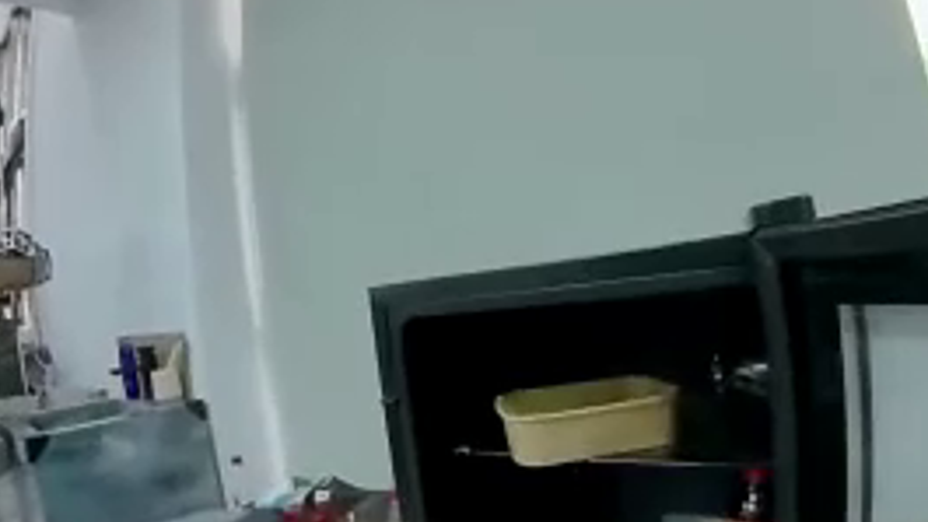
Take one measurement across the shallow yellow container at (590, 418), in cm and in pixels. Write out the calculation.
True size ≈ 15.6 cm
Edge pixels: (503, 427), (678, 416)
Apparent size = √((678 − 503)² + (427 − 416)²) = 175 px
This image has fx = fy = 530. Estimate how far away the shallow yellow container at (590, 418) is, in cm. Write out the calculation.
Depth = focal length × true size ÷ apparent size = 530 × 15.6 ÷ 175 = 47.2 cm
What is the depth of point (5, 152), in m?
4.313
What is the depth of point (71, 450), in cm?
109.5
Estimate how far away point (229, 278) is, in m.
1.538
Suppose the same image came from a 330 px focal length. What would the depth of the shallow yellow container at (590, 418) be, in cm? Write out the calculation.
Depth = focal length × true size ÷ apparent size = 330 × 15.6 ÷ 175 = 29.4 cm
